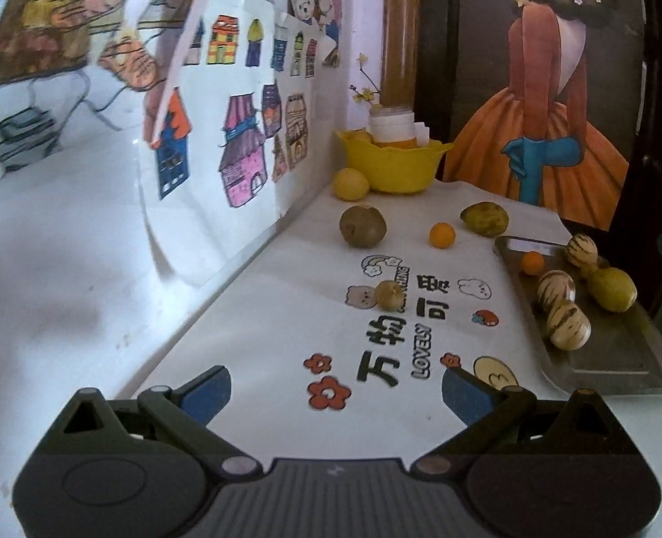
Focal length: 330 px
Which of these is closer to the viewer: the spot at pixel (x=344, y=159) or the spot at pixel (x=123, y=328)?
the spot at pixel (x=123, y=328)
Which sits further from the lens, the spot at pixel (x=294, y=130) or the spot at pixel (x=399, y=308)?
the spot at pixel (x=294, y=130)
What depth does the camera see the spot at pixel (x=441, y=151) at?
53.6 centimeters
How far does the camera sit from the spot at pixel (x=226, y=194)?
29.4 centimeters
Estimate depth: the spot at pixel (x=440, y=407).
21.4 centimeters
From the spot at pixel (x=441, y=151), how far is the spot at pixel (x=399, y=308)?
36.0 centimeters
